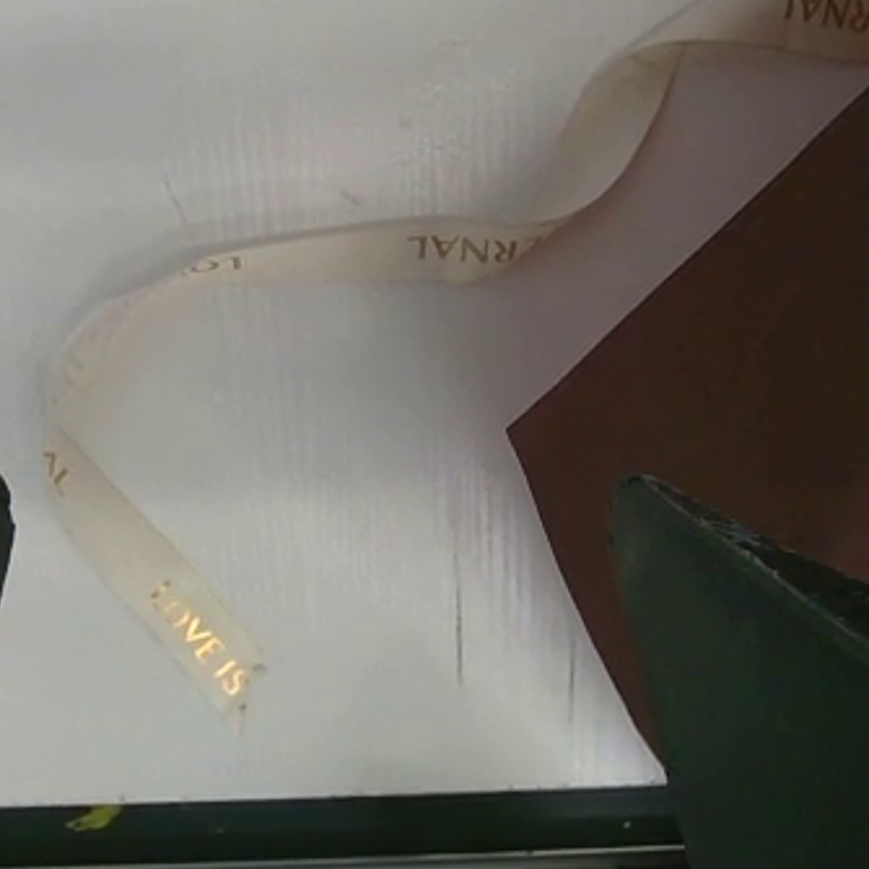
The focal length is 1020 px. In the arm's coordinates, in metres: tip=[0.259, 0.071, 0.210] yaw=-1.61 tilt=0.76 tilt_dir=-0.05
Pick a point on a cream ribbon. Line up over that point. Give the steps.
Cream ribbon: pixel (857, 22)
Spot straight below the gripper: (306, 356)
Offset right in the image ≈ 0.177 m
Offset up in the image ≈ 0.108 m
Image right, in the arm's axes = (cos(yaw), sin(yaw)) = (cos(-1.61), sin(-1.61)) = (-0.039, -0.999)
Image up, in the arm's axes = (-sin(yaw), cos(yaw)) = (0.999, -0.039)
Move = offset right · image right + offset up · image up = 0.177 · (-0.039, -0.999) + 0.108 · (0.999, -0.039) = (0.101, -0.181) m
New position = tip + move = (0.259, 0.071) + (0.101, -0.181) = (0.360, -0.110) m
Distance to move = √(0.101² + (-0.181)²) = 0.207 m
Lined up before moving (within 0.02 m)? 0.207 ≥ 0.02, so no
